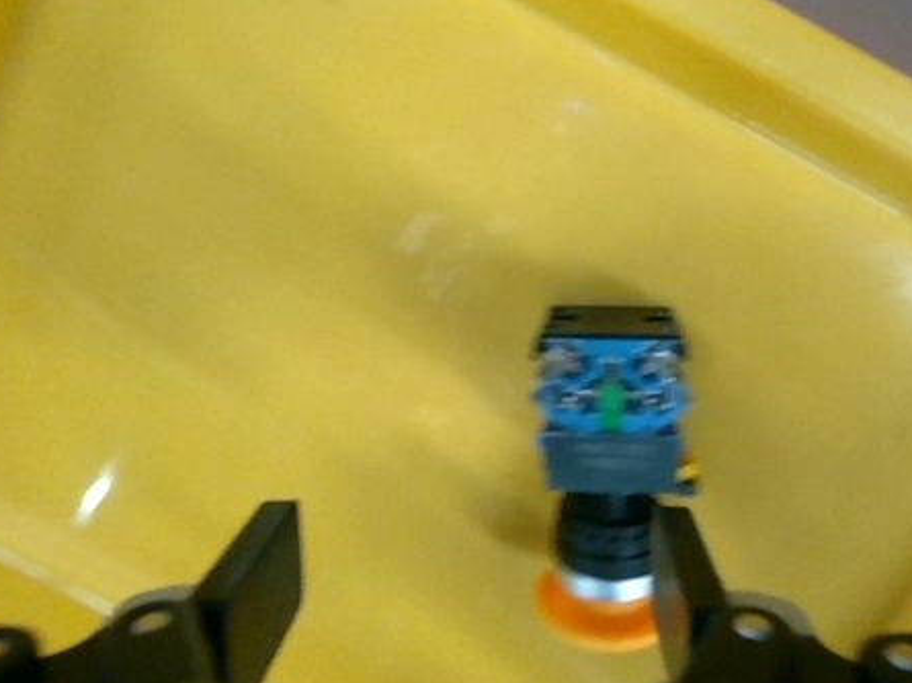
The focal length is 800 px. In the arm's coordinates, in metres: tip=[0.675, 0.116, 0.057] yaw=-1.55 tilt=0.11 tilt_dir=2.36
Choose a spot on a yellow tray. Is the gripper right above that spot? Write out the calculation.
Yellow tray: pixel (271, 91)
Spot straight below the gripper: (510, 424)
Error right in the image ≈ -0.061 m
Error up in the image ≈ 0.091 m
Image right, in the arm's axes = (cos(yaw), sin(yaw)) = (cos(-1.55), sin(-1.55)) = (0.021, -1.000)
Image up, in the arm's axes = (-sin(yaw), cos(yaw)) = (1.000, 0.021)
Move = error right × image right + error up × image up = -0.061 × (0.021, -1.000) + 0.091 × (1.000, 0.021) = (0.090, 0.063) m
Goal = tip + move = (0.675, 0.116) + (0.090, 0.063) = (0.765, 0.179) m
Distance to move = √(0.090² + 0.063²) = 0.110 m
Lined up (within 0.02 m)? 0.110 ≥ 0.02, so no
